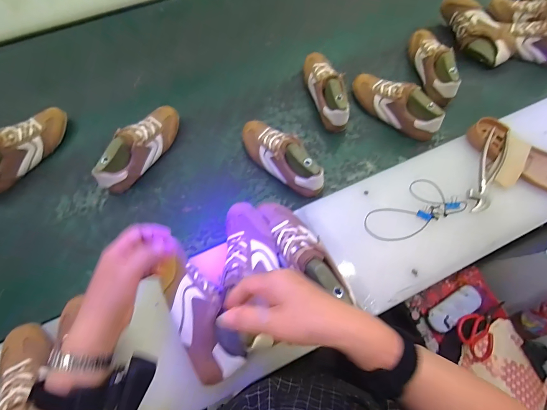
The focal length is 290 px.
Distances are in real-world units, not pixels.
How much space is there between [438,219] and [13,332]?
0.802m

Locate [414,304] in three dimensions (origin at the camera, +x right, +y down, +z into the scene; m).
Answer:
(0.389, 0.274, 0.799)

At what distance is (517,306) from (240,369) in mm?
760

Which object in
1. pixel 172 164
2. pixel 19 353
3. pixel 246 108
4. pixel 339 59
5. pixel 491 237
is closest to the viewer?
pixel 19 353

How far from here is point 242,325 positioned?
27.9cm

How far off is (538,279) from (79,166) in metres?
1.160

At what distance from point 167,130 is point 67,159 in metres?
0.257

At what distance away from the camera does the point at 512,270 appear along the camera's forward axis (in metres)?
0.769

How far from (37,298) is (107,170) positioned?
0.292 meters

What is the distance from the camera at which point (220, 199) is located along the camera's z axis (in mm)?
669

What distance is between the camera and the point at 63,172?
0.692 meters

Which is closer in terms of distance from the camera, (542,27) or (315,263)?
(315,263)

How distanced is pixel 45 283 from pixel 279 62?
2.636ft

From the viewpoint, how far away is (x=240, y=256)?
1.601 feet

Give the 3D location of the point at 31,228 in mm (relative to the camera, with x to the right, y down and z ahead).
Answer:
(-534, 52, 638)

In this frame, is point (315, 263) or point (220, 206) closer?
point (315, 263)

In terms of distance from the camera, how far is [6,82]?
90.7 cm

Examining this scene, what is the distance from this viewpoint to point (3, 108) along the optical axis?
3.138 ft

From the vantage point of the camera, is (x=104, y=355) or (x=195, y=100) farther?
(x=195, y=100)

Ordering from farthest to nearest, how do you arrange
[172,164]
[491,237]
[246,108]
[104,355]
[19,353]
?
1. [246,108]
2. [172,164]
3. [491,237]
4. [19,353]
5. [104,355]

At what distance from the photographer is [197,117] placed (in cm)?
75.8

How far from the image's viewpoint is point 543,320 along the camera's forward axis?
0.673 metres

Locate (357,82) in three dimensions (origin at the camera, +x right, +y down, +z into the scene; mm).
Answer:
(230, -333, 788)
